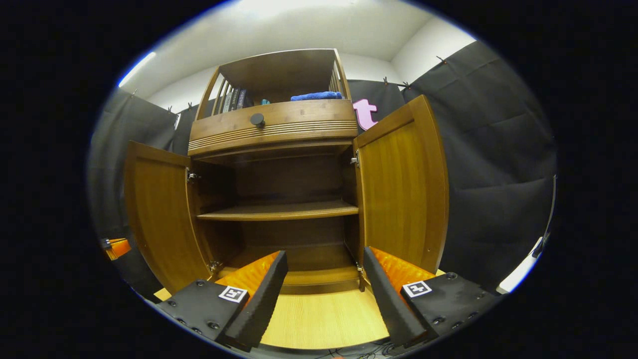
(1) Which one is more in the foreground, the round dark knob near (257, 119) or the surface at (383, 290)? Answer in JSON.
Solution: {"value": "surface at (383, 290)"}
(2) Work out how far the folded blue cloth near (316, 95) is from the surface at (383, 290). Answer in millimetres. Answer in JSON.
Solution: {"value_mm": 552}
(3) Would you say the folded blue cloth near (316, 95) sits under 360 mm away from the camera? Answer in JSON.
Solution: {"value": false}
(4) How far does the camera sit from the surface at (337, 229)? Answer in millimetres. Answer in JSON.
Solution: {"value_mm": 854}
